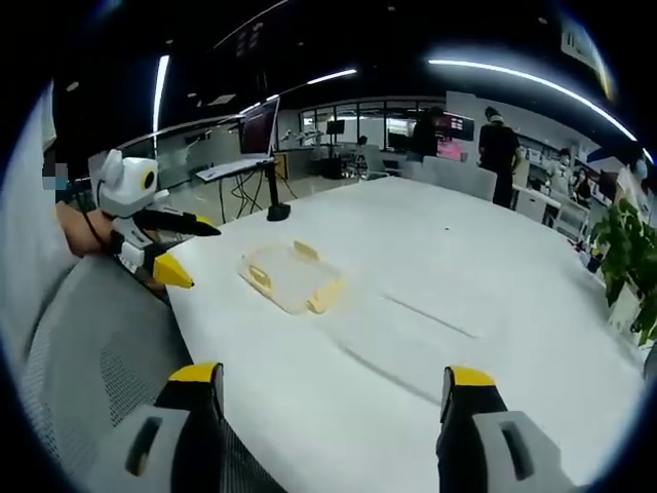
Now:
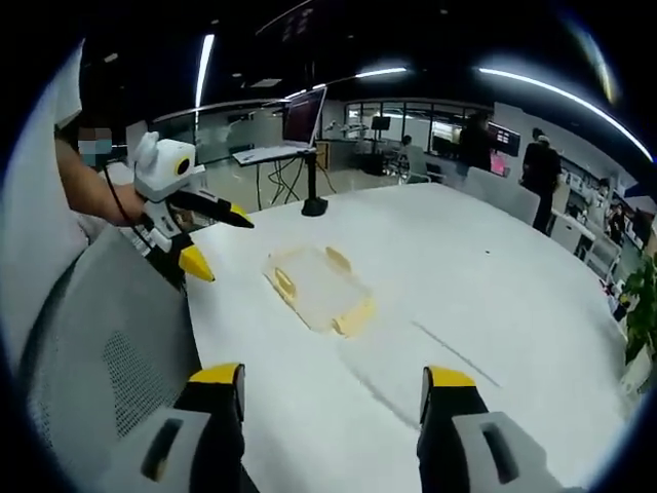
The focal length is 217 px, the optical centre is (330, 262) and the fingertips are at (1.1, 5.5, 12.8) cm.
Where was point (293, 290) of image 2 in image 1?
[267, 281]
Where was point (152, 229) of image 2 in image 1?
[123, 243]
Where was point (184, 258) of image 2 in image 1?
[158, 265]
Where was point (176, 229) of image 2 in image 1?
[147, 240]
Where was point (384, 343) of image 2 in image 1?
[358, 314]
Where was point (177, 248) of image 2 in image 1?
[150, 256]
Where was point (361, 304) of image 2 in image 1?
[332, 283]
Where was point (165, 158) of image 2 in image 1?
[132, 172]
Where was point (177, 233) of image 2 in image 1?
[148, 244]
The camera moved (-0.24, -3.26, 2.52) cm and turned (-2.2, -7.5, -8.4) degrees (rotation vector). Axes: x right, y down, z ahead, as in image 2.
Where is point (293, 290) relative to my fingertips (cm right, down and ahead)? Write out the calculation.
In image 1: (267, 281)
Lens distortion: small
Corrected for the turn = (267, 281) rotated by (2.2, 7.5, 8.4) degrees = (295, 265)
Parallax in y = 265 - 290 = -25 px
Pixels from centre = 265 - 262 = 3 px
Depth = (focal length * move down - pixels from centre * move ahead) / parallax = (217 * (-3.26) - 3 * 2.52) / (-25) = (-707.42 - 7.56) / (-25) = -714.98 / (-25) = 28.6 cm
Right of the camera: about -5.0 cm
Down from the camera: about 3.8 cm
Offset = (right, down, depth) - fingertips = (-5.0, 3.8, 28.6) - (1.1, 5.5, 12.8) = (-6.1, -1.7, 15.8) cm
Would the fingertips close on that exact spot? no
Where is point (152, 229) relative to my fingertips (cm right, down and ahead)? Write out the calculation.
In image 1: (123, 243)
Lens distortion: too large to triangulate
Depth by eye: about 18.8 cm
Right of the camera: about -20.8 cm
Down from the camera: about -3.8 cm
Offset = (right, down, depth) - fingertips = (-20.8, -3.8, 18.8) - (1.1, 5.5, 12.8) = (-21.9, -9.3, 6.0) cm
Would the fingertips close on that exact spot? no
